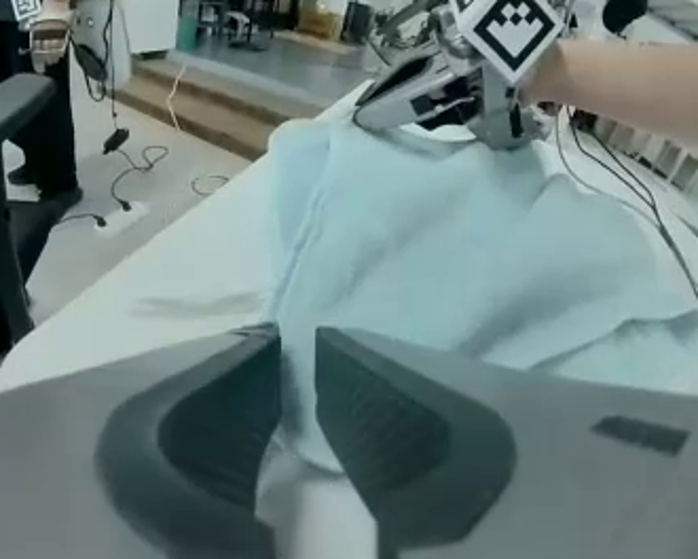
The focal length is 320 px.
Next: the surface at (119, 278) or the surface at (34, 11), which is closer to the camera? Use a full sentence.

Comparing the surface at (119, 278) with the surface at (34, 11), the nearer to the camera is the surface at (119, 278).

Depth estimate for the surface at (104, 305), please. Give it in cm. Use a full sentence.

The distance between the lens and the surface at (104, 305) is 11.2 cm.

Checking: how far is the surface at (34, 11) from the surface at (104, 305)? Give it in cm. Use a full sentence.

In the real scene, the surface at (34, 11) and the surface at (104, 305) are separated by 86.7 cm, point to point.

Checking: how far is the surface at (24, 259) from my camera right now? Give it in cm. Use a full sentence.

The z-distance from the camera to the surface at (24, 259) is 39.3 cm.

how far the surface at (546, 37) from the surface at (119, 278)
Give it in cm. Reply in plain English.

Straight-line distance, the surface at (546, 37) to the surface at (119, 278): 31.5 cm.

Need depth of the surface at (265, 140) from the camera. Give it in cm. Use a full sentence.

Measured from the camera, the surface at (265, 140) is 162.3 cm away.

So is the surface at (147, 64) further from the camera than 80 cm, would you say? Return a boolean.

true

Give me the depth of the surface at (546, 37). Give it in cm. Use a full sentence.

The camera is separated from the surface at (546, 37) by 17.9 cm.

